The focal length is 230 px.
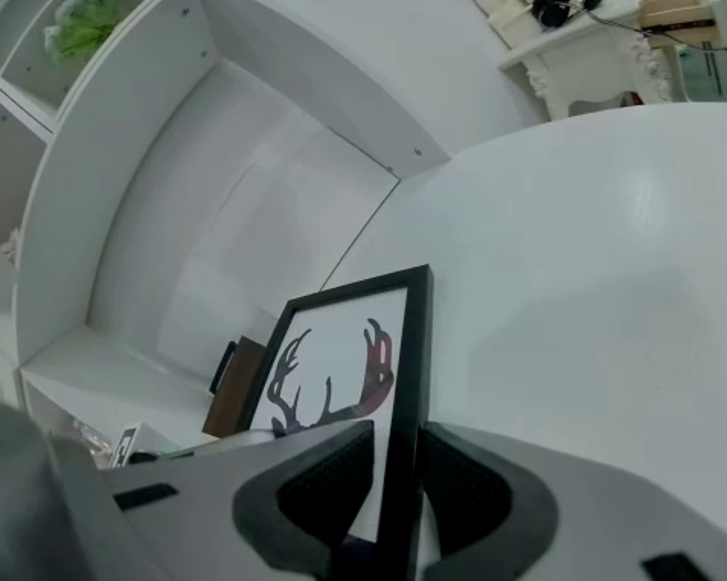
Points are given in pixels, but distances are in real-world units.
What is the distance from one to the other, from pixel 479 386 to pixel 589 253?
3.36 inches

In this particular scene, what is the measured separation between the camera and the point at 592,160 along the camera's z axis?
98 mm

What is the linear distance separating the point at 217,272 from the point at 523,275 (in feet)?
1.835

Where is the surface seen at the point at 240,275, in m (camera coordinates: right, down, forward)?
(-0.268, -0.036, 0.488)

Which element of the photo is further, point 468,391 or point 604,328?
point 468,391

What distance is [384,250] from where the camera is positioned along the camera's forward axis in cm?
30.7

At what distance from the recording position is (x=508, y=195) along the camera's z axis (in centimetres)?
15.4

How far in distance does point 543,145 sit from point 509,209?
0.083 m

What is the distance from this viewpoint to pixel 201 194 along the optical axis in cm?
44.2

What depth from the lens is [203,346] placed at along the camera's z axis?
517 millimetres

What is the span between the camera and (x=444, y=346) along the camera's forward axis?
0.130m

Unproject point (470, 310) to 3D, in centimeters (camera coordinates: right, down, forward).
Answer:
(6.3, 1.1, 12.8)

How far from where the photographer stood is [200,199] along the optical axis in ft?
1.457

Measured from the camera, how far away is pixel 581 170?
0.103 metres

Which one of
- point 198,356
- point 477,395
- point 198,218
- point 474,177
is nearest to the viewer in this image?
point 477,395

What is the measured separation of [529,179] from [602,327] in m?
0.134

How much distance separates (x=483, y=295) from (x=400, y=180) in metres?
0.431

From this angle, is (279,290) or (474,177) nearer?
(474,177)

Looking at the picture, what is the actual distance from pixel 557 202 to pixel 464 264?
0.075 meters

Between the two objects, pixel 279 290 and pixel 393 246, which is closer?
pixel 393 246

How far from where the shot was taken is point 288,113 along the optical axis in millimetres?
439

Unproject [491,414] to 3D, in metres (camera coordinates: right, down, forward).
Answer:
(0.055, 0.055, 0.083)

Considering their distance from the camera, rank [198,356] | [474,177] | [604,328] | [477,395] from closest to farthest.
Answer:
[604,328], [477,395], [474,177], [198,356]
